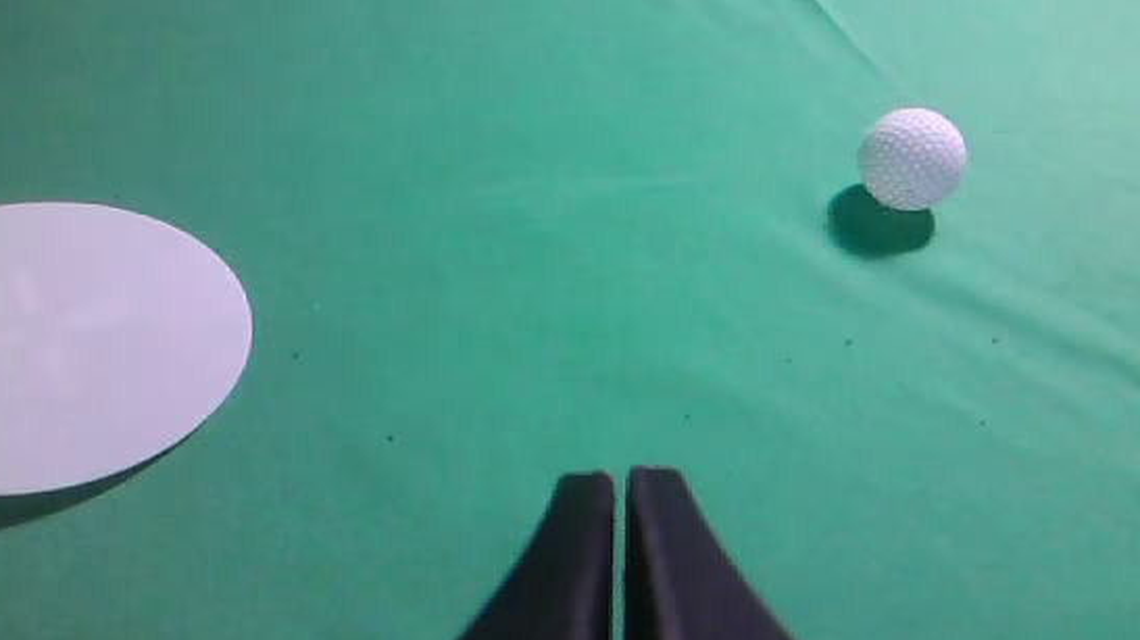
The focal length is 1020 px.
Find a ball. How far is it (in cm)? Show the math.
Pixel: (911, 157)
Edge pixels: (859, 159), (965, 159)
Span in pixels = 965 − 859 = 106 px
Actual span ≈ 3.9 cm
Distance = focal length × actual span ÷ span in pixels = 1020 × 3.9 ÷ 106 = 37.5 cm
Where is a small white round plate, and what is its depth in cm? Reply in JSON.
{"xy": [96, 330], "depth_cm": 31.2}
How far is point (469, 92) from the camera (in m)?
0.444
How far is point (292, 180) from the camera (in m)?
0.387
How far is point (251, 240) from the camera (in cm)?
36.0
